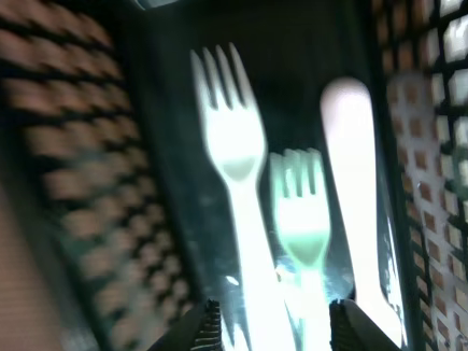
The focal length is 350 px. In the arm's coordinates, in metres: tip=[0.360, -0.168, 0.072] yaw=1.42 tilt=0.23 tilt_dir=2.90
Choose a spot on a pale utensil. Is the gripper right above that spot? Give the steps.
Pale utensil: at (229, 114)
Where the gripper would land: (264, 229)
Gap right in the picture ≈ -0.016 m
Gap up in the picture ≈ 0.054 m
Picture right, in the arm's axes = (cos(yaw), sin(yaw)) = (cos(1.42), sin(1.42)) = (0.150, 0.989)
Picture up, in the arm's axes = (-sin(yaw), cos(yaw)) = (-0.989, 0.150)
Move = gap right × picture right + gap up × picture up = -0.016 × (0.150, 0.989) + 0.054 × (-0.989, 0.150) = (-0.056, -0.008) m
Target = tip + move = (0.360, -0.168) + (-0.056, -0.008) = (0.304, -0.176) m
Length of the move = √((-0.056)² + (-0.008)²) = 0.057 m
Lined up (within 0.02 m)? 0.057 ≥ 0.02, so no
